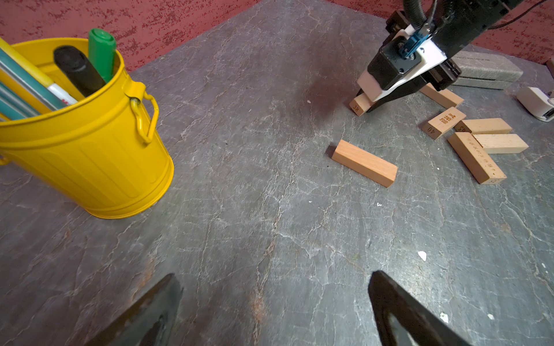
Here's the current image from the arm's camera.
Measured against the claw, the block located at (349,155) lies right.
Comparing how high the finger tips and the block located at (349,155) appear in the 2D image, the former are lower.
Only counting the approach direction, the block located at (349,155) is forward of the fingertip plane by 16.5 cm.
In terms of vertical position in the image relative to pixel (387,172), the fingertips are further down.
